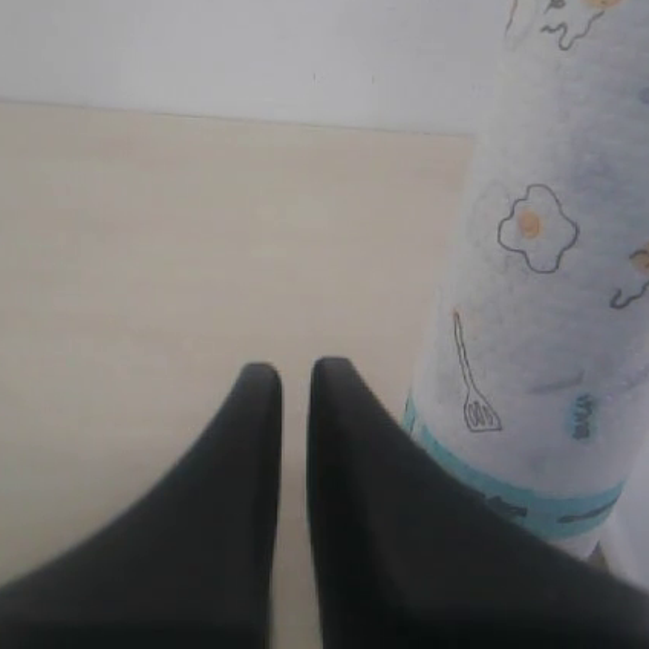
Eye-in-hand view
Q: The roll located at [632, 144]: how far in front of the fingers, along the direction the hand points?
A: I'd say 8.3 centimeters.
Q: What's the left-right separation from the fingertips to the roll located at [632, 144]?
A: Something like 8.1 centimeters to the right.
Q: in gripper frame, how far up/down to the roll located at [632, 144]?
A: Move 3.0 centimeters up.
